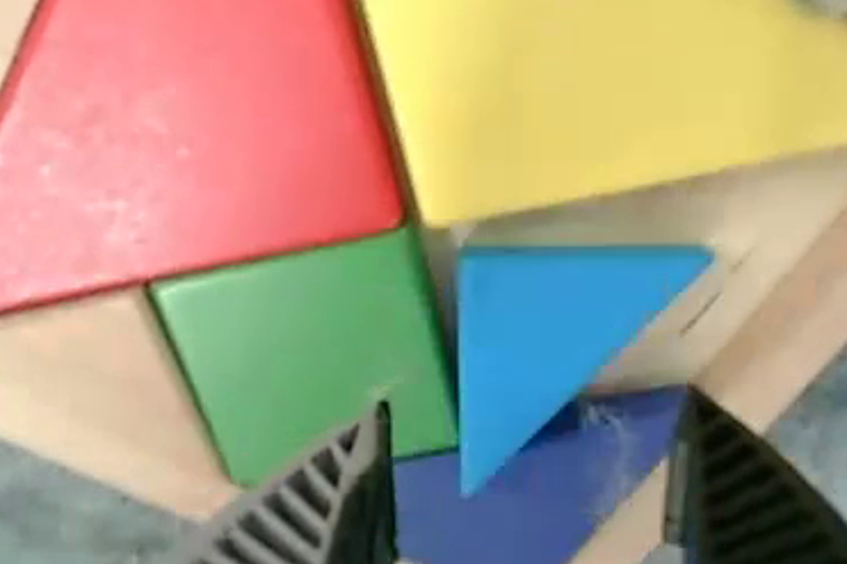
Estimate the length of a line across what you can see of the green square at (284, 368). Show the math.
True span: about 3.6 cm
Edges: (193, 389), (441, 334)
Span in pixels = sqrt((441 - 193)^2 + (389 - 334)^2) = 254 px
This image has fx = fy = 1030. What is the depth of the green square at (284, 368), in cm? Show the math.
Depth = focal length * true span / span in pixels = 1030 * 3.6 / 254 = 14.6 cm
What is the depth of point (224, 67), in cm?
12.5
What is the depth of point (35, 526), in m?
0.170
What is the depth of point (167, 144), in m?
0.129
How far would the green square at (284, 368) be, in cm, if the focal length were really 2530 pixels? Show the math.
Depth = focal length * true span / span in pixels = 2530 * 3.6 / 254 = 35.9 cm
